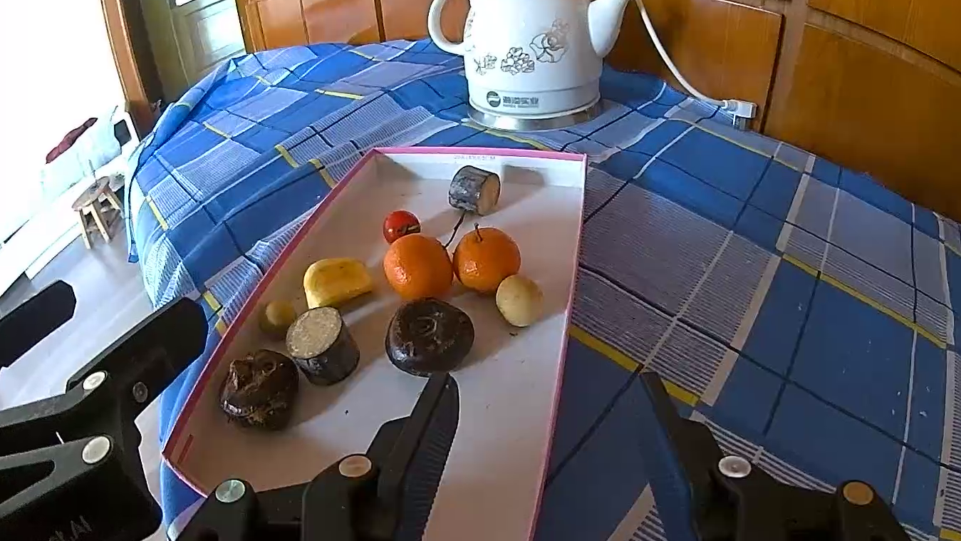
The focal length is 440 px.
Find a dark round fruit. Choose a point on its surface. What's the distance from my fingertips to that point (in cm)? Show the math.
Where the fingertips would meet: at (546, 385), depth ≈ 12.9 cm
Dark round fruit: at (428, 334), depth ≈ 21.3 cm
Forward = object depth − fingertip depth = 21.3 − 12.9 = 8.4 cm
Right of the fingertips ≈ -5.9 cm
Down from the fingertips ≈ -0.1 cm
Distance = √(forward² + right² + down²) = √(8.4² + (-5.9)² + (-0.1)²) = 10.3 cm
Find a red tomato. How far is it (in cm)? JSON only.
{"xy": [400, 222], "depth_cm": 28.6}
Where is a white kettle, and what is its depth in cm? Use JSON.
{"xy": [535, 45], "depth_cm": 38.3}
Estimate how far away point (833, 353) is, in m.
0.236
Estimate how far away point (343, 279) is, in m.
0.242
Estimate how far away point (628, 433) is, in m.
0.201
